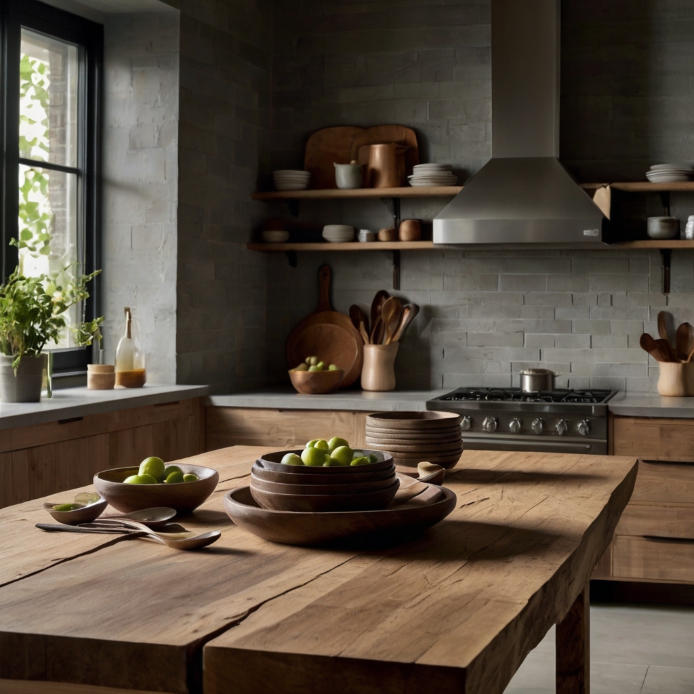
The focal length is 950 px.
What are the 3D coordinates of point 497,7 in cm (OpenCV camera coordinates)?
(73, -165, 461)

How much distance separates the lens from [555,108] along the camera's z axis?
4.57 meters

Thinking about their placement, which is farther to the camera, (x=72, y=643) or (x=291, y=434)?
(x=291, y=434)

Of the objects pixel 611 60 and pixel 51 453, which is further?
pixel 611 60

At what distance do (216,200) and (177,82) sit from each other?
0.62 m

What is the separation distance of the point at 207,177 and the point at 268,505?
325cm

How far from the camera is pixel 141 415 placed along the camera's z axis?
13.1 feet

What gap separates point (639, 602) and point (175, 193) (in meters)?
2.83

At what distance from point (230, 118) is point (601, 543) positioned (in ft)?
11.4

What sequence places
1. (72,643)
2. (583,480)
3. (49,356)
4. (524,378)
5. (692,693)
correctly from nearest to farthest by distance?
(72,643)
(583,480)
(692,693)
(49,356)
(524,378)

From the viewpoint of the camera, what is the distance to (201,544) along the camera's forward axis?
1.64m

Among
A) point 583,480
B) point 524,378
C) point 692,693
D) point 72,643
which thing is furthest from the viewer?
point 524,378

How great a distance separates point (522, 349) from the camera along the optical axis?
4.96m

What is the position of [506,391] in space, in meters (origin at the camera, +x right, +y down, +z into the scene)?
(0.79, 0.22, 4.67)

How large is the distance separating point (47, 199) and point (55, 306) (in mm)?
782

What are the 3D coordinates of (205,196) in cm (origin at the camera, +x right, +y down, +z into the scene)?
(-70, -75, 468)

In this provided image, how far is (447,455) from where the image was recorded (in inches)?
93.7

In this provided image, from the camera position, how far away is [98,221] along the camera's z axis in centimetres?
464

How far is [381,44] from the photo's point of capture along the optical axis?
16.8ft

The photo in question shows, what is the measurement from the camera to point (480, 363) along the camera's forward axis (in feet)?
16.5

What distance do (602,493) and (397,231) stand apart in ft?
9.88

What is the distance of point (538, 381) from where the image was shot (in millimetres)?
4562

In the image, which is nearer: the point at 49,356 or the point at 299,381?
the point at 49,356
